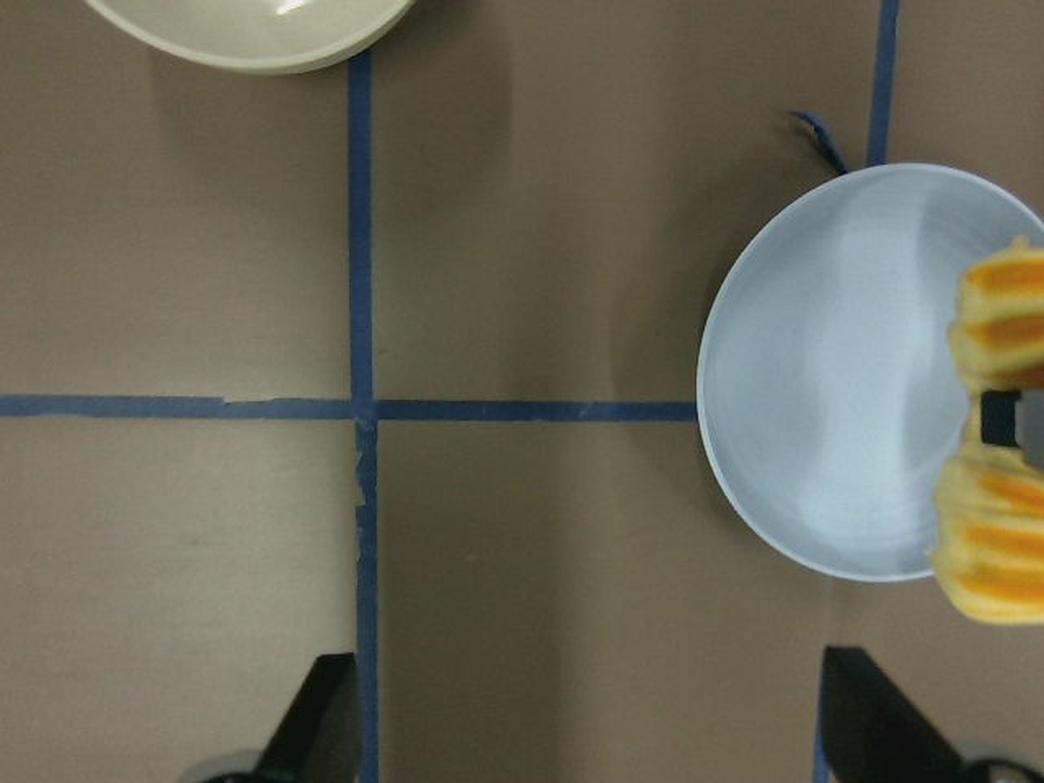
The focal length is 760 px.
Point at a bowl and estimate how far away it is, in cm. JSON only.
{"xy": [832, 400], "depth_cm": 37.8}
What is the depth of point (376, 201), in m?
0.342
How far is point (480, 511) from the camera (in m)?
0.367
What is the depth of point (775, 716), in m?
0.402
